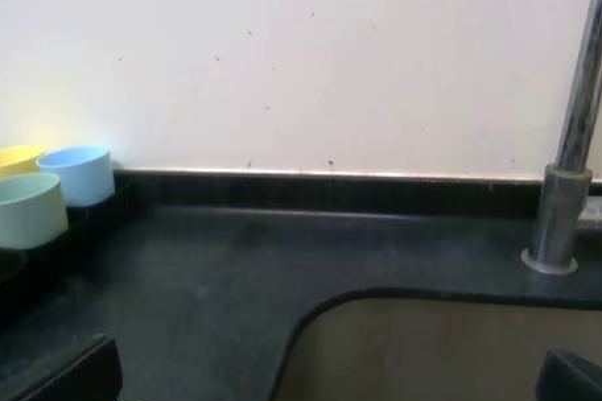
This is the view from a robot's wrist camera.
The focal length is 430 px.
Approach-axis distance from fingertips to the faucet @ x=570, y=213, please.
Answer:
27.4 cm
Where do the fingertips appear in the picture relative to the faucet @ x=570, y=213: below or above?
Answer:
below
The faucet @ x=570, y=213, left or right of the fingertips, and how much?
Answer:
right 20.6 cm
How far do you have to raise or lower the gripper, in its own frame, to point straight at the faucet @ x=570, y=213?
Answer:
down 10.1 cm
